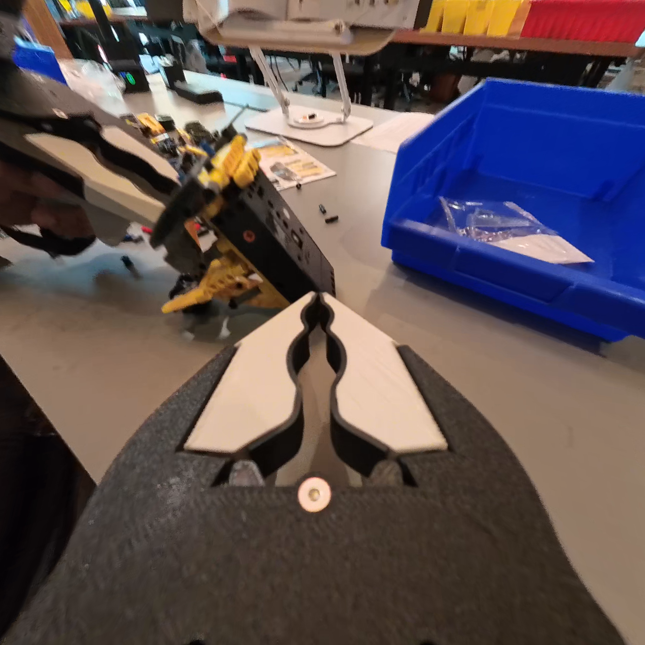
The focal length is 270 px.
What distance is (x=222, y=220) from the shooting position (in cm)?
14.9

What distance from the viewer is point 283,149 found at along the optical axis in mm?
470

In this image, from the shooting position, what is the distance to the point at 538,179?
37.5 cm

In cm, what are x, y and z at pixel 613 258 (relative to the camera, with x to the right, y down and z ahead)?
(29.0, -6.4, 27.4)

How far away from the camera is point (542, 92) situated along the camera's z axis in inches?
12.84

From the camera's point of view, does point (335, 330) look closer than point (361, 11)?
Yes

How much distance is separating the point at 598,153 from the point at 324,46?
38.2cm

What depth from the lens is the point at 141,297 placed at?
246 millimetres

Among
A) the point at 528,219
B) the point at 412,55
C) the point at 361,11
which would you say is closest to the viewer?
the point at 528,219

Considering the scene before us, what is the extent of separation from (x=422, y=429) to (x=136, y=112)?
0.854 metres

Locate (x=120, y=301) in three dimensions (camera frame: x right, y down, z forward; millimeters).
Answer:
(-179, -18, 242)

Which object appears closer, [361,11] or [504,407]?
[504,407]

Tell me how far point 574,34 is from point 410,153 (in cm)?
159.1

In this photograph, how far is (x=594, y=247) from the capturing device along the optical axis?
28.9cm

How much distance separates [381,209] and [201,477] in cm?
34.8

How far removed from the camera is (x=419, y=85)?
10.666ft

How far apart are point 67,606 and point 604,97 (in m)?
0.526

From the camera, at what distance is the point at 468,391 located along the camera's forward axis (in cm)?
18.8

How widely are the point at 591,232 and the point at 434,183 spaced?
18.6 cm

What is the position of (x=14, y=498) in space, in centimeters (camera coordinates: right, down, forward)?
(-24.0, 13.7, 21.1)

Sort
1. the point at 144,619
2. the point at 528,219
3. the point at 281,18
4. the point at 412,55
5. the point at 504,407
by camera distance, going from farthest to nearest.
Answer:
the point at 412,55 → the point at 281,18 → the point at 528,219 → the point at 504,407 → the point at 144,619

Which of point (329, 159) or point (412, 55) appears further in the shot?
point (412, 55)

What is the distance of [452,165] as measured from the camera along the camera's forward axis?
13.57 inches
